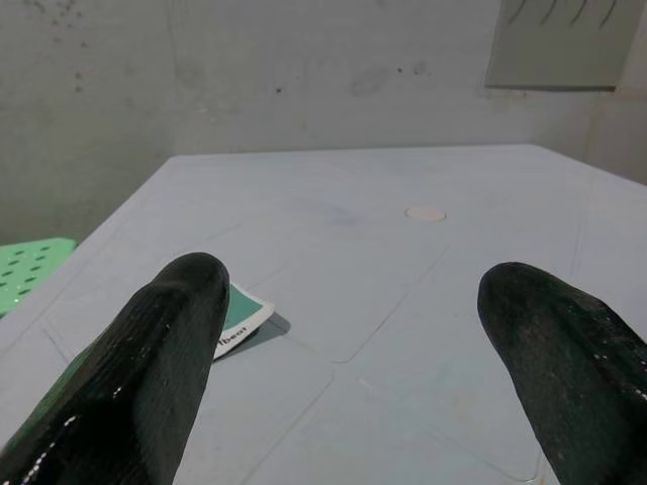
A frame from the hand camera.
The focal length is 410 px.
### quick q: the packet at (241, 316) farther from cam than point (548, 27)? Write 1 for yes and 0 for no.
0

### Is it point (379, 201) or point (228, 70) that's farther from the camera? Use a full sentence.
Of point (379, 201) and point (228, 70), the one with the larger depth is point (228, 70).

### What is the distance between the camera and point (39, 359)? Tell me briefly.
Along the camera's viewing axis, point (39, 359) is 26.8 cm out.

### Is point (557, 438) or is point (307, 293) the farther one from the camera? Use a full sentence.
In terms of distance to the camera, between point (557, 438) and point (307, 293) the larger belongs to point (307, 293).

### Please compute the straight-line distance between point (628, 365) and the packet at (241, 316). Use a full sentence.
The direct distance between point (628, 365) and the packet at (241, 316) works out to 25.9 cm.

### How far is point (307, 293) to point (39, 359)? Use a full sentence.
A string stretched from point (307, 293) to point (39, 359) would measure 18.8 cm.

### Give the depth of point (628, 365) relative to the camera. Tell me briefly.
The depth at point (628, 365) is 6.1 cm.

